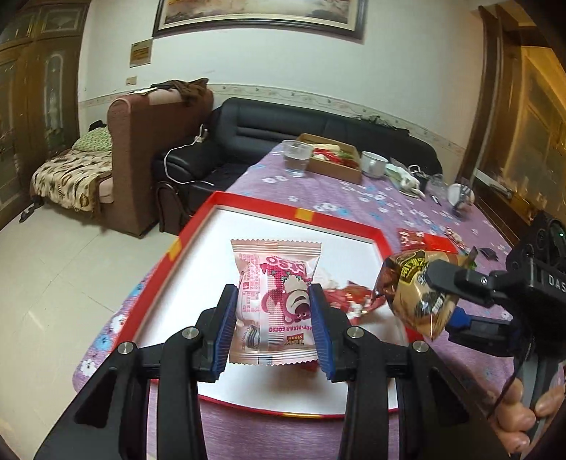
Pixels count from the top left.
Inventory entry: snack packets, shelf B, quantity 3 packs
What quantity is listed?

3 packs

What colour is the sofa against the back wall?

The sofa is black.

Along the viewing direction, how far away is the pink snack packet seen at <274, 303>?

4.1 in

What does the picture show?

Black robot grippers hold a pink packet and a shiny gold-brown packet over a tray on a cloth-covered table in a living room.

